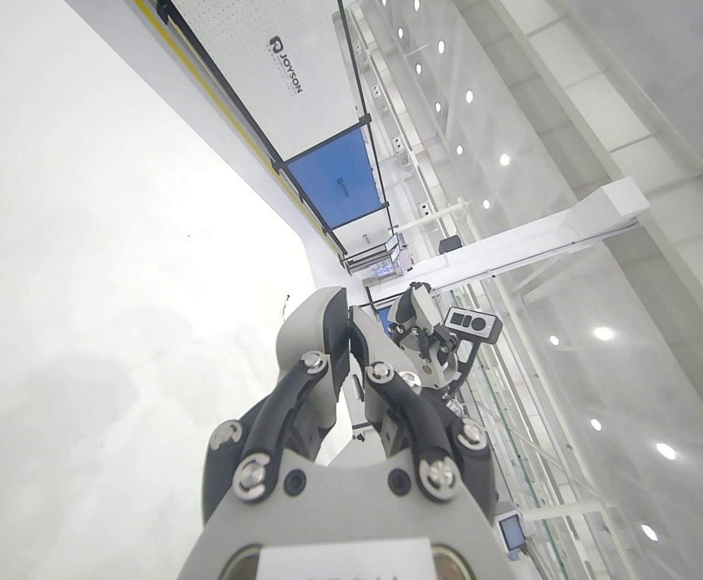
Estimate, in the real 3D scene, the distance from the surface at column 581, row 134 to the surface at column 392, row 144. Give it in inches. Around 112.0 inches
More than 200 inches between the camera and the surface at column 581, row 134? No
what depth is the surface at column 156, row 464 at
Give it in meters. Around 0.201 meters
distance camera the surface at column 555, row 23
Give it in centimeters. Around 254.4 centimeters
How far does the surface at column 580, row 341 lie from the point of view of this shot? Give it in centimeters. Around 299.8 centimeters
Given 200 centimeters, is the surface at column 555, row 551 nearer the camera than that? No
